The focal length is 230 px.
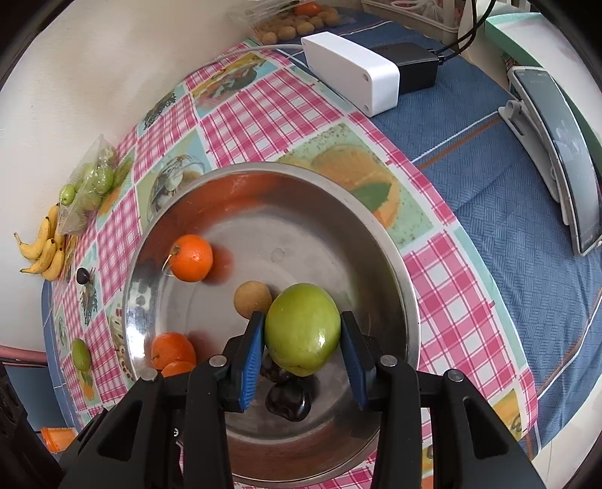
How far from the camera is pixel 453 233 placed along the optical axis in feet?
0.425

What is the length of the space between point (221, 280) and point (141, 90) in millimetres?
416

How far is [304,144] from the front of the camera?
178mm

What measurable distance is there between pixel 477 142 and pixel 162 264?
0.984 feet

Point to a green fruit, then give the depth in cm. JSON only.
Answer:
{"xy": [302, 328], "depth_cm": 10.0}

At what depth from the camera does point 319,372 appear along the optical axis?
0.460 feet

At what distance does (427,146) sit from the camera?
0.146m

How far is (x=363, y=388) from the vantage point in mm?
69

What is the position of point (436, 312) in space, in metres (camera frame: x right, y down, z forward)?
(0.086, 0.034, 0.124)

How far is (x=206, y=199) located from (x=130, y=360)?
164 mm

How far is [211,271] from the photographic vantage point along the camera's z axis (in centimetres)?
18.1

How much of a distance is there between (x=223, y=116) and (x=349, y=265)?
0.219 m

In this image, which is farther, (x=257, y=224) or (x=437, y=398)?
(x=257, y=224)

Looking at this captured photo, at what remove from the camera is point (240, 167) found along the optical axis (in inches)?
5.91

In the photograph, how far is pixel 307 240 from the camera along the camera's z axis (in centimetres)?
15.8

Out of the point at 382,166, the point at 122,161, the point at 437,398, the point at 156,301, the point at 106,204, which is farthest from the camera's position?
the point at 122,161

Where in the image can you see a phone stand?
(561, 150)

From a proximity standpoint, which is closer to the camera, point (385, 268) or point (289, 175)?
point (385, 268)

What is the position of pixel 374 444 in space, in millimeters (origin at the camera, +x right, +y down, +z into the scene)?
(41, 101, 90)
